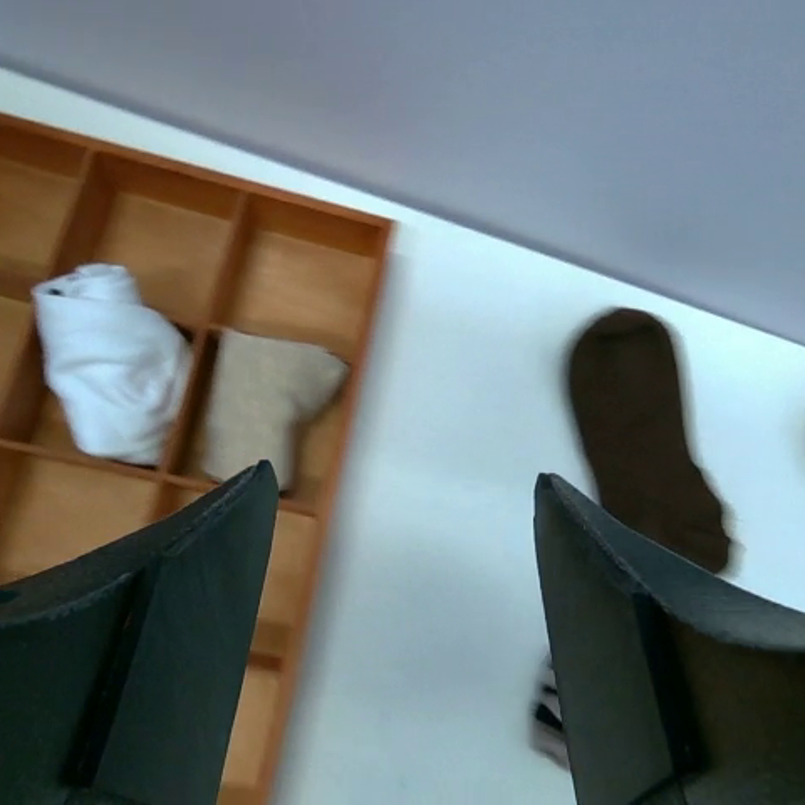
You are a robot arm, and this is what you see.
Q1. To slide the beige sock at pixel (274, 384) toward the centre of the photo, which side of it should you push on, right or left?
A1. left

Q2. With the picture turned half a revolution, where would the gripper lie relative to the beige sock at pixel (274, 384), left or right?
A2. left

